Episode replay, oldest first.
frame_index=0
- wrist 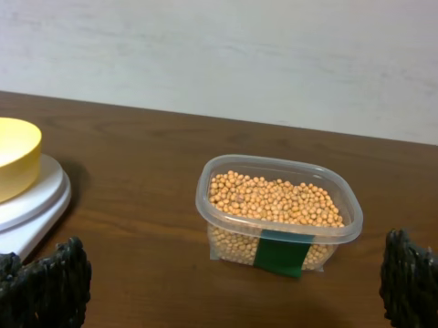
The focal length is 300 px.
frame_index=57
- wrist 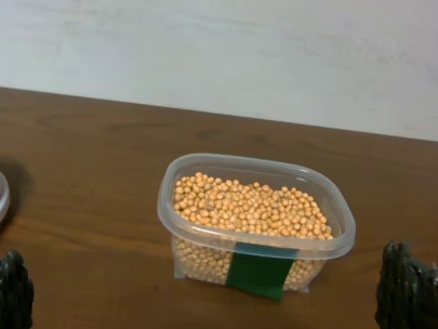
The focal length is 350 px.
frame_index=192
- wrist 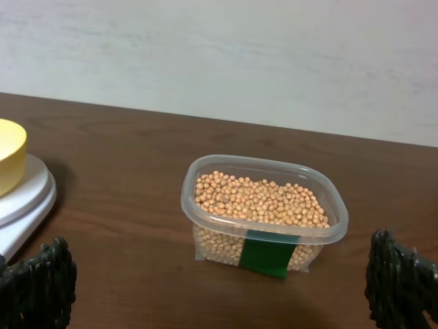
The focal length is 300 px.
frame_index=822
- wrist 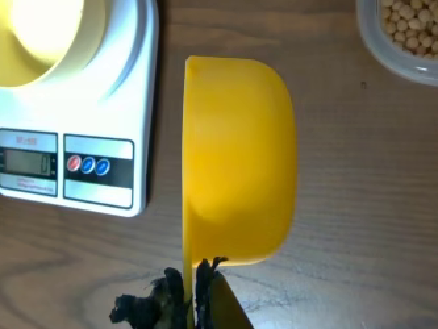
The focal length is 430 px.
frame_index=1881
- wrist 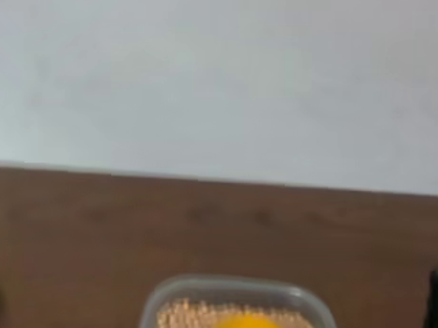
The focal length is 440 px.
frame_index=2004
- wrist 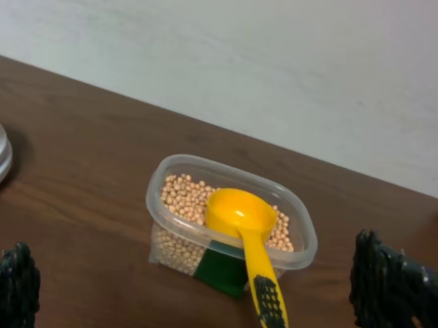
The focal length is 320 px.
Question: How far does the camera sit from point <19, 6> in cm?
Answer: ~50.7 centimetres

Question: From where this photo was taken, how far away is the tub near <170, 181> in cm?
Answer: ~31.6 centimetres

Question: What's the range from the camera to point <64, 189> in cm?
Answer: ~33.1 centimetres

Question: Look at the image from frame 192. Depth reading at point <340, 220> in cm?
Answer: ~27.2 centimetres

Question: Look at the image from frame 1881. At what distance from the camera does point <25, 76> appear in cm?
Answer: ~57.7 centimetres

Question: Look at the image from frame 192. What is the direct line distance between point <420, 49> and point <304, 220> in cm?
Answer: ~47.7 centimetres

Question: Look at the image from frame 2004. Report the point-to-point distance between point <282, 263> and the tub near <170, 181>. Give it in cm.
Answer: ~13.0 centimetres

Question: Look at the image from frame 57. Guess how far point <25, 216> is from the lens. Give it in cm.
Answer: ~33.5 centimetres

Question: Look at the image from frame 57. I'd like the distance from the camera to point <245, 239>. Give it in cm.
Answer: ~25.5 centimetres

